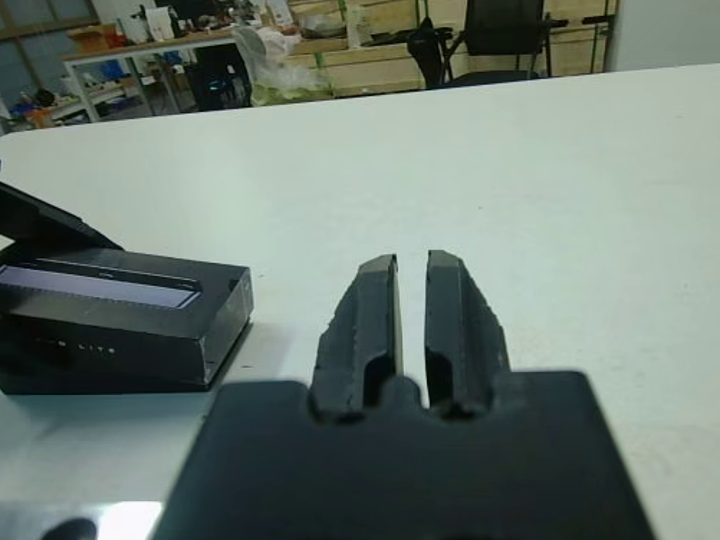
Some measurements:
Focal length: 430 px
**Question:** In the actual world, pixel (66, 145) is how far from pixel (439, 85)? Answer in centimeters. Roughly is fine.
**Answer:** 197 centimeters.

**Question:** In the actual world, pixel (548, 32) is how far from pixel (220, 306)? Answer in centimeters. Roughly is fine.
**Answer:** 241 centimeters.

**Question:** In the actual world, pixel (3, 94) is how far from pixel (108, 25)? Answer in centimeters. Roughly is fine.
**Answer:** 124 centimeters.

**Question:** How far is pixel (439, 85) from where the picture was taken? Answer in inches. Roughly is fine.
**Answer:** 89 inches.

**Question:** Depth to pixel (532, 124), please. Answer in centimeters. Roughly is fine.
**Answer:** 43 centimeters.

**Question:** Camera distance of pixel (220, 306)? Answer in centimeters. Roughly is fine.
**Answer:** 19 centimeters.

